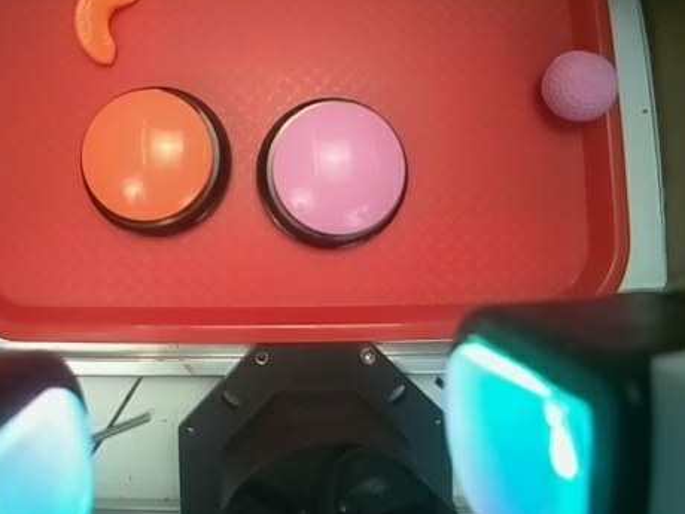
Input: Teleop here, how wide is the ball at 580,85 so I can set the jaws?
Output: 4.4 cm.
